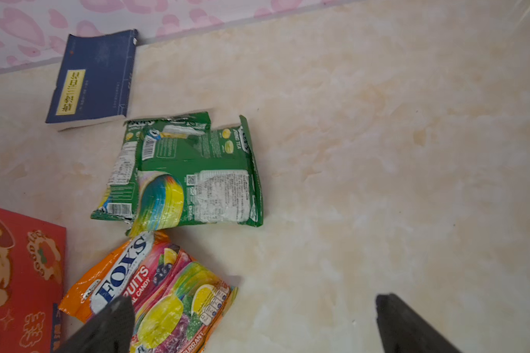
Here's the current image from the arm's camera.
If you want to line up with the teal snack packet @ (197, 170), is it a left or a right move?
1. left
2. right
1.

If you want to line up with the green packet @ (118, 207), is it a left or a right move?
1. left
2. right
1.

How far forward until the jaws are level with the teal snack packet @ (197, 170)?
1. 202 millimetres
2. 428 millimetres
1.

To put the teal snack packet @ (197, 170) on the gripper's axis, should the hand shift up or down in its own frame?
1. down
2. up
1.

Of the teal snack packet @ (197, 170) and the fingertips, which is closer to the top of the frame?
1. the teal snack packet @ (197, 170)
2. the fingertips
1.

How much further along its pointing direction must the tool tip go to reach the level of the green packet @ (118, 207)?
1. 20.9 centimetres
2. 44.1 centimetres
1.

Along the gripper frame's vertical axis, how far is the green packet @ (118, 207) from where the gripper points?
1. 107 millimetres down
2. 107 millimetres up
1.

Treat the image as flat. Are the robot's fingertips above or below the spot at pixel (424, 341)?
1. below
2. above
2.

